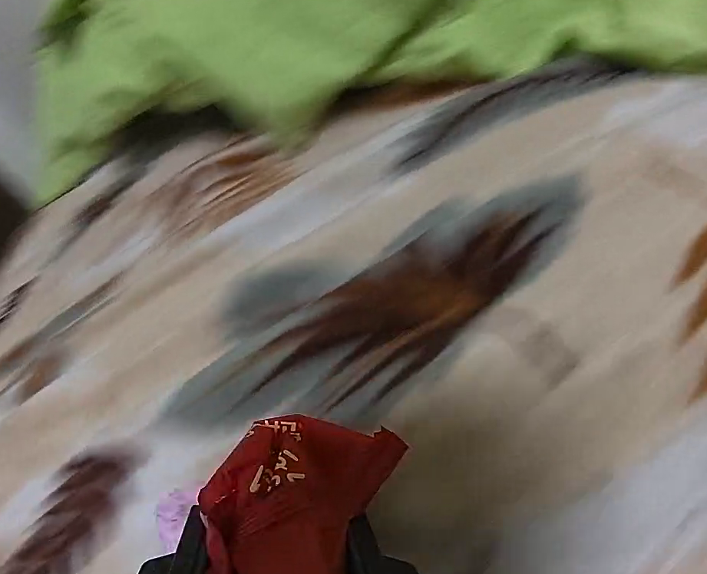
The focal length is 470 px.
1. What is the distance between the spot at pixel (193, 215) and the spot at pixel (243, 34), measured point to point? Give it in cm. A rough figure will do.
~13 cm.
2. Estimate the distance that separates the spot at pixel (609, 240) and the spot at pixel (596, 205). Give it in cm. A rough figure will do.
~2 cm.
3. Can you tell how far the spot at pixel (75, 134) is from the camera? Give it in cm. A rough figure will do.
~44 cm.
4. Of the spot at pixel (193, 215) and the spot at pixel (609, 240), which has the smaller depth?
The spot at pixel (609, 240).
